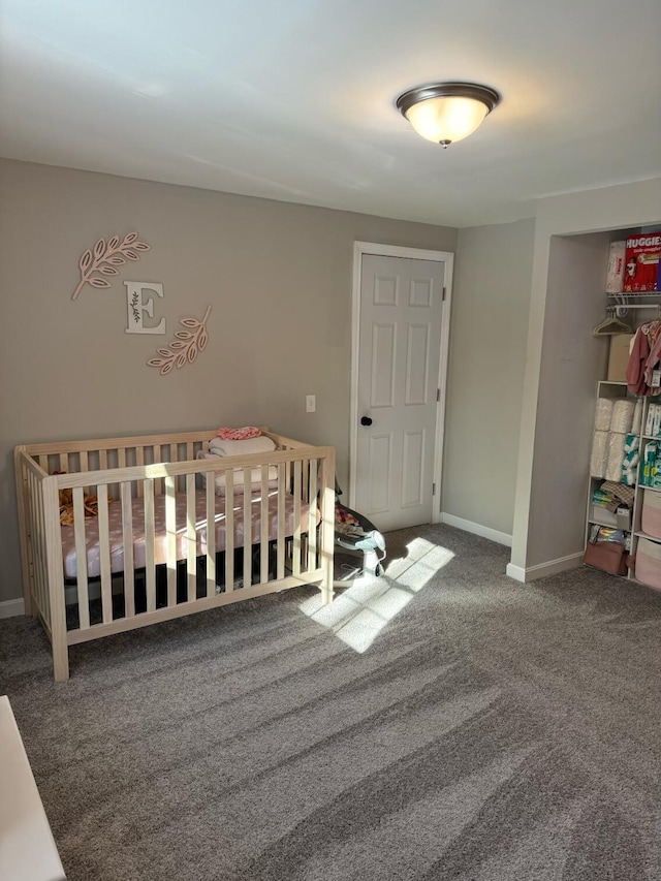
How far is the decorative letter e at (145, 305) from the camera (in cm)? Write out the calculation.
Opposite edges: (145, 282), (145, 334)
True size ≈ 28.3 cm
Size in pixels = 334 - 282 = 52 px
Focal length ≈ 620 px
Depth = focal length · true size / size in pixels = 620 · 28.3 / 52 = 337.4 cm
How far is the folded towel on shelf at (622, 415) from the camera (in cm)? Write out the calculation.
Opposite edges: (625, 399), (620, 433)
True size ≈ 20.8 cm
Size in pixels = √((625 - 620)² + (433 - 399)²) = 34 px
Depth = focal length · true size / size in pixels = 620 · 20.8 / 34 = 379.3 cm
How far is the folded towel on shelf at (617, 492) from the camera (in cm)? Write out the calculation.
Opposite edges: (600, 485), (634, 500)
True size ≈ 22.9 cm
Size in pixels = √((634 - 600)² + (500 - 485)²) = 37 px
Depth = focal length · true size / size in pixels = 620 · 22.9 / 37 = 383.7 cm
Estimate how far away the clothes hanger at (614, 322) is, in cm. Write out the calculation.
Opposite edges: (593, 330), (632, 330)
True size ≈ 23.5 cm
Size in pixels = 632 - 593 = 39 px
Depth = focal length · true size / size in pixels = 620 · 23.5 / 39 = 373.6 cm
